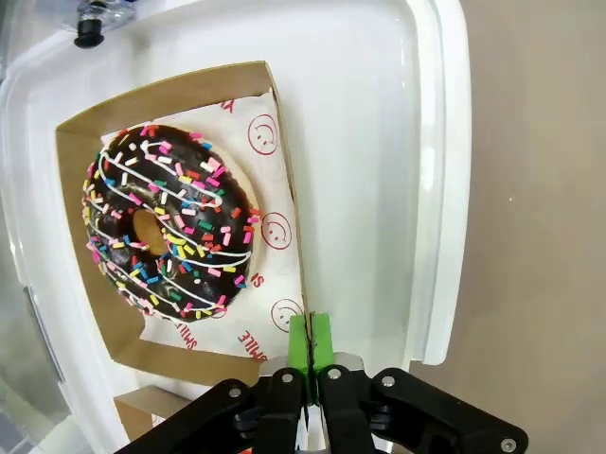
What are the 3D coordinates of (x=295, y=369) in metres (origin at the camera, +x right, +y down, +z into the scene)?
(-0.002, 0.045, 0.107)

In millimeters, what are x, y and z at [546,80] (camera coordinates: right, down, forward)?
(109, -67, 114)

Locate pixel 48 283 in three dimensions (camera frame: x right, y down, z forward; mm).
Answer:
(-206, 42, 223)

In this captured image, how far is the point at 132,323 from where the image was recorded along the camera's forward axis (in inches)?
7.50

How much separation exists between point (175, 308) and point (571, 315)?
199 mm

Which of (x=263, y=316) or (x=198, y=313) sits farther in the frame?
(x=263, y=316)

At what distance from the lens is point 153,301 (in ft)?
0.469

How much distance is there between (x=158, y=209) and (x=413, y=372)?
0.150 m

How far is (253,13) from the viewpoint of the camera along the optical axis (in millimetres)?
130

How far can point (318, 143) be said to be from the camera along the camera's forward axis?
14.3cm

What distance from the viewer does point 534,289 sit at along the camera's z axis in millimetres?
141

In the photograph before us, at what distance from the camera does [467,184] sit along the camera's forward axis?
11.3 cm

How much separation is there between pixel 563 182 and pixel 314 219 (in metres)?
0.119

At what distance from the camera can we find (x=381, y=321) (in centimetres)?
15.7

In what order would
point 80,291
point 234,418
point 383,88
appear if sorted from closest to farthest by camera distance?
point 234,418 < point 383,88 < point 80,291

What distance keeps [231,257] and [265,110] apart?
0.215 ft

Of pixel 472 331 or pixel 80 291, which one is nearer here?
pixel 472 331

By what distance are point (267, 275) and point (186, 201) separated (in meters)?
0.061

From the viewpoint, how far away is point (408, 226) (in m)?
0.138

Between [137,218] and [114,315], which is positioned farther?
[114,315]

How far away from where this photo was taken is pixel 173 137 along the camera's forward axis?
120mm

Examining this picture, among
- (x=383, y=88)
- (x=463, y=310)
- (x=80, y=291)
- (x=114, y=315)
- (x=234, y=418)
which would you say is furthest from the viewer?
(x=80, y=291)

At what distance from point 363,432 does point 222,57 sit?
157 millimetres
